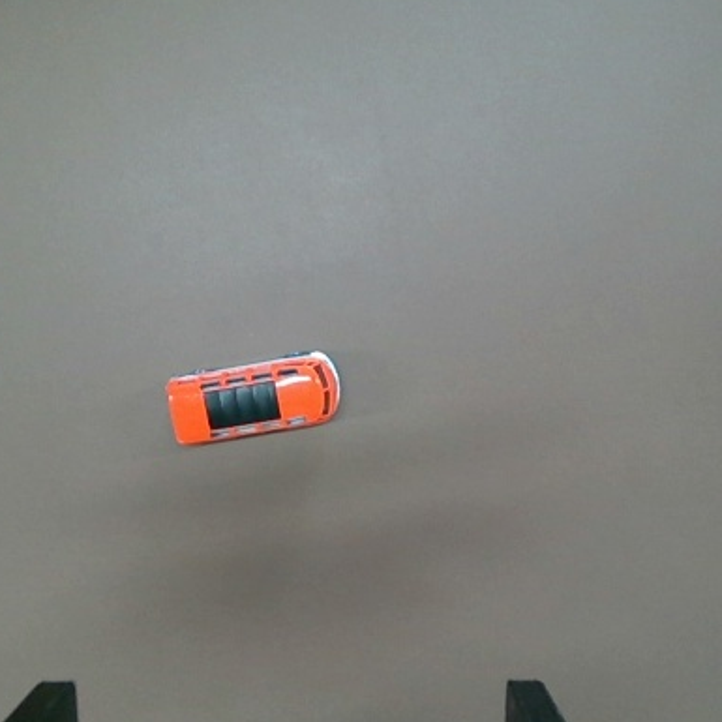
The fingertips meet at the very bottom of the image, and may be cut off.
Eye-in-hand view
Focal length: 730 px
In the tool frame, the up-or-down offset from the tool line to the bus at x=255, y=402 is 44 mm up.
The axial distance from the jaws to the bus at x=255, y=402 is 344 mm.
